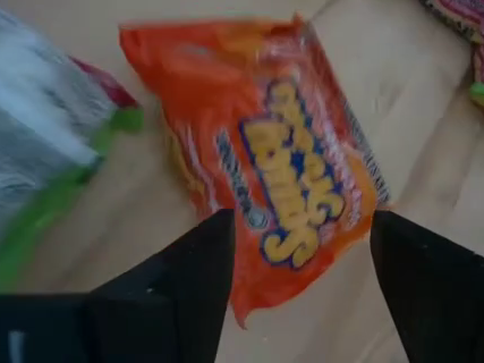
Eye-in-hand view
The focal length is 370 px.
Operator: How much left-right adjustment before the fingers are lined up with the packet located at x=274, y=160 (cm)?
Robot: left by 1.0 cm
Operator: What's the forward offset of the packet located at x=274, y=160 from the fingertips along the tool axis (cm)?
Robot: ~6.5 cm
